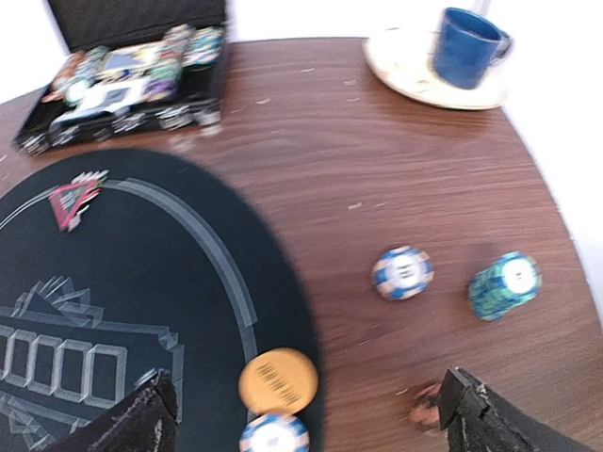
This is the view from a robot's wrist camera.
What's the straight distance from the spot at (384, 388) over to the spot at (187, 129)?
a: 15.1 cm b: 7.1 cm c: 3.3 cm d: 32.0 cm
d
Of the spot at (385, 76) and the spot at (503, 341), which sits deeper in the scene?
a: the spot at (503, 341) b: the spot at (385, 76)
b
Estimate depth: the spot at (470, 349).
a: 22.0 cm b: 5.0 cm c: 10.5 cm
a
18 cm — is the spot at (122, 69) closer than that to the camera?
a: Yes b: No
b
